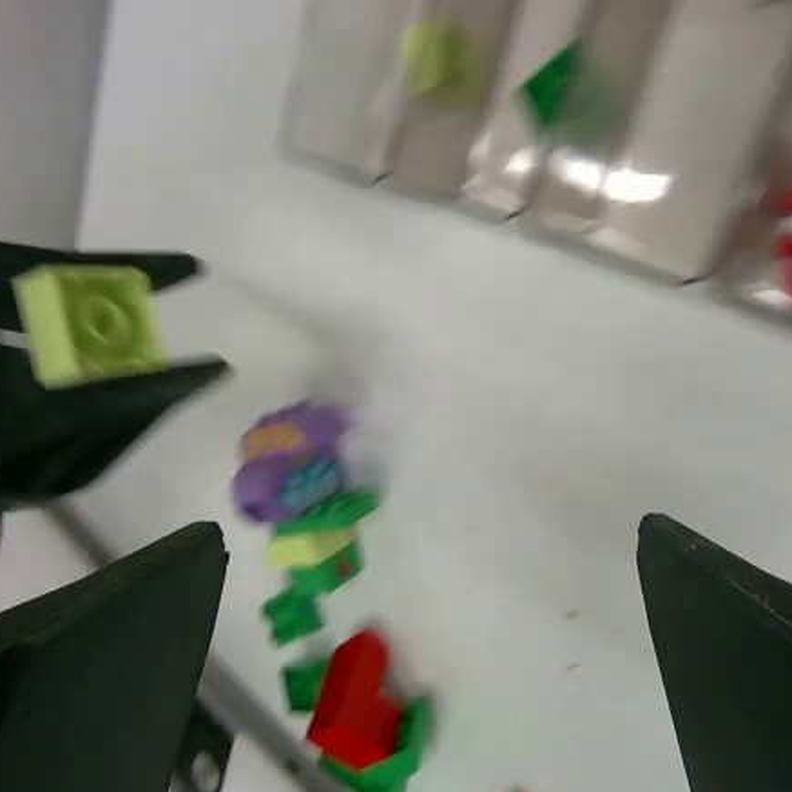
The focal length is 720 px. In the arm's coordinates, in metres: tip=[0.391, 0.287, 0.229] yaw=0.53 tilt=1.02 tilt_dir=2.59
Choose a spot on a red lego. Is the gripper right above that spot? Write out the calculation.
Red lego: pixel (352, 729)
Where the gripper would land: (723, 472)
Offset right in the picture ≈ -0.183 m
Offset up in the picture ≈ -0.141 m
Picture right, in the arm's axes = (cos(yaw), sin(yaw)) = (cos(0.53), sin(0.53)) = (0.863, 0.506)
Picture up, in the arm's axes = (-sin(yaw), cos(yaw)) = (-0.506, 0.863)
Move = offset right × picture right + offset up × picture up = -0.183 × (0.863, 0.506) + (-0.141) × (-0.506, 0.863) = (-0.087, -0.214) m
New position = tip + move = (0.391, 0.287) + (-0.087, -0.214) = (0.304, 0.073) m
Length of the move = √((-0.087)² + (-0.214)²) = 0.231 m
Lined up (within 0.02 m)? 0.231 ≥ 0.02, so no
